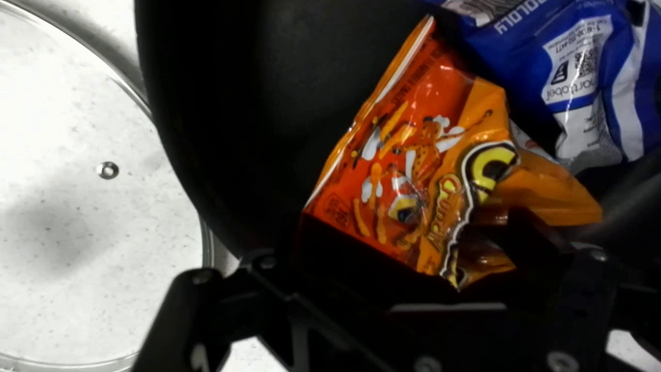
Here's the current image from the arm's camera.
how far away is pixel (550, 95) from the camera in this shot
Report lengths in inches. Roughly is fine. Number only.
6
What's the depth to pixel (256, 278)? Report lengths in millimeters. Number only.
108
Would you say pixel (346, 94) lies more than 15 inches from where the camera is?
No
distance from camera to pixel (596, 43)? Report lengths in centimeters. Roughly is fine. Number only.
15
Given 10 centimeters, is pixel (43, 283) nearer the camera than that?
No
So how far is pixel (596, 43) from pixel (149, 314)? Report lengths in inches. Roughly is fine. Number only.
12
